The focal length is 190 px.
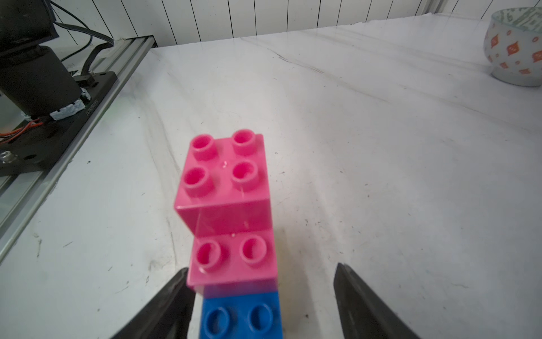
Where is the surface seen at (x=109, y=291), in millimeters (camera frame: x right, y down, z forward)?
(-94, 70, 116)

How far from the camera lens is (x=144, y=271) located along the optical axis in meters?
0.122

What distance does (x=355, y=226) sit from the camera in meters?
0.134

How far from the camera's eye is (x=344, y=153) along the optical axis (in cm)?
18.0

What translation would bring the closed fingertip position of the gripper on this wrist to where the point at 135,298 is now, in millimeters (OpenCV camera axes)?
(-77, 21, 18)

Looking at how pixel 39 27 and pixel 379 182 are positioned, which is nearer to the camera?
pixel 379 182

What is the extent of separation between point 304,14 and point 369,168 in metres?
0.475

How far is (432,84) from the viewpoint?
0.251 metres

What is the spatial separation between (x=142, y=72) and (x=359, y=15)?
0.535 m

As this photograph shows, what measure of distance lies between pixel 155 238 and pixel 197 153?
0.096 meters

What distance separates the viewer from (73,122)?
0.727ft

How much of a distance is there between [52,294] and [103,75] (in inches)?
12.14

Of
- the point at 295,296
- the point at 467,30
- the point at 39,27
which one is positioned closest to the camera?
the point at 295,296

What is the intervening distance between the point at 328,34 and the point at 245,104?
11.69 inches

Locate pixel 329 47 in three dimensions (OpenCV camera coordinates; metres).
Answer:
(0.125, -0.213, 0.356)

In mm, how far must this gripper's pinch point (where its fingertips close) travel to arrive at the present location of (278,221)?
48

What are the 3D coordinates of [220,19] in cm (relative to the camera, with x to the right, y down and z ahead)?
(-10.2, -33.8, 46.1)

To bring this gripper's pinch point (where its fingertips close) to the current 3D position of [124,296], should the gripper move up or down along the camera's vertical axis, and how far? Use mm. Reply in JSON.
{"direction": "down", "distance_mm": 21}

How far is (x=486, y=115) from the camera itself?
20.4 centimetres

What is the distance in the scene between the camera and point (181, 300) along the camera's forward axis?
0.079m

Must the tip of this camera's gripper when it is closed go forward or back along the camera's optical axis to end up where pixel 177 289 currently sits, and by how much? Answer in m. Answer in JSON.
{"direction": "back", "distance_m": 0.017}

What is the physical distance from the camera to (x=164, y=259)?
12.7 centimetres

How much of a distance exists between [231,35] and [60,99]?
39.2 centimetres

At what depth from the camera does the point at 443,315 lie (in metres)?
0.101

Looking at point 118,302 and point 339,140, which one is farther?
point 339,140

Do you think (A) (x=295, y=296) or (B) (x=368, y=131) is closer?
(A) (x=295, y=296)

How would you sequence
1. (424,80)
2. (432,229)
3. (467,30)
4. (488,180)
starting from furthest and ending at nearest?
(467,30)
(424,80)
(488,180)
(432,229)
